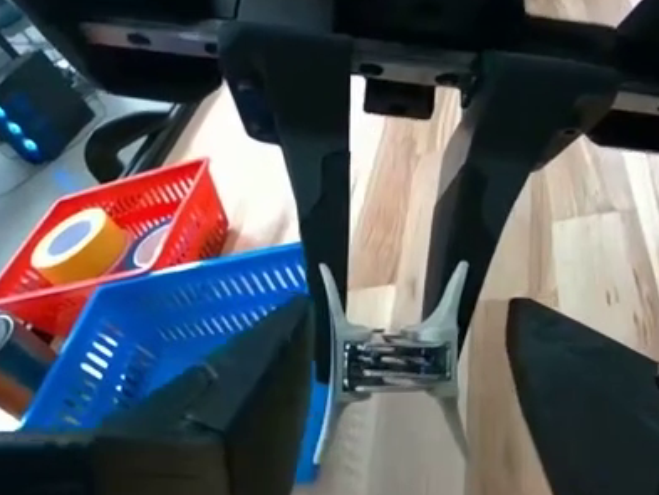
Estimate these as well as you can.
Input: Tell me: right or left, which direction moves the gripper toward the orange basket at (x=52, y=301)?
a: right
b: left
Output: b: left
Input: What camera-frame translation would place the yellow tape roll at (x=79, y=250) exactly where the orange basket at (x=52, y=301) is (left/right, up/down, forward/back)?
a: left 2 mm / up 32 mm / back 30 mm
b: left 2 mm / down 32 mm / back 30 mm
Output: b: left 2 mm / down 32 mm / back 30 mm
